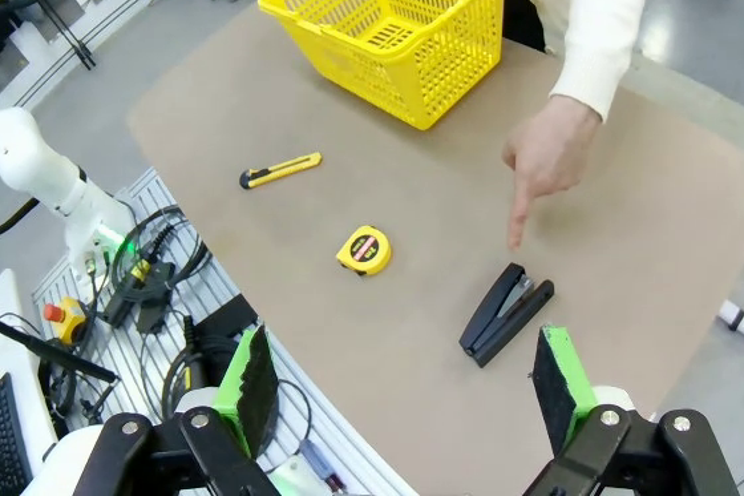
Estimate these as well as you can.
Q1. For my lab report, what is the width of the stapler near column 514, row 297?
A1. 2.1 inches

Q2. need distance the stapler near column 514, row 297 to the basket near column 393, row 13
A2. 23.9 inches

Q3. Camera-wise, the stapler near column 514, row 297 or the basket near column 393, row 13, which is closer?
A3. the stapler

